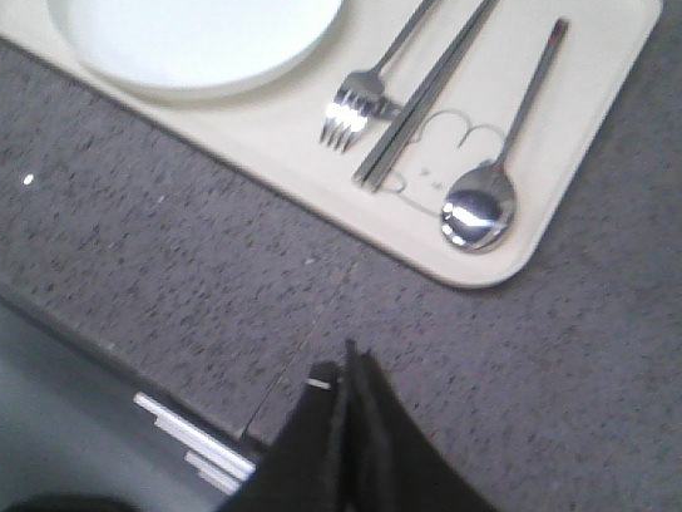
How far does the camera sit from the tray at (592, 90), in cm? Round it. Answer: about 37 cm
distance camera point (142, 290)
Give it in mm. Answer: about 307 mm
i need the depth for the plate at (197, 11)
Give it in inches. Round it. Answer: about 15 in
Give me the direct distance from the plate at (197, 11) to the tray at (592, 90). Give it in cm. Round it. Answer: about 25 cm
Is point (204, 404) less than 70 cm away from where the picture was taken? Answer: yes
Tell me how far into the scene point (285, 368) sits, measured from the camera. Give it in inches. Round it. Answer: about 11 in
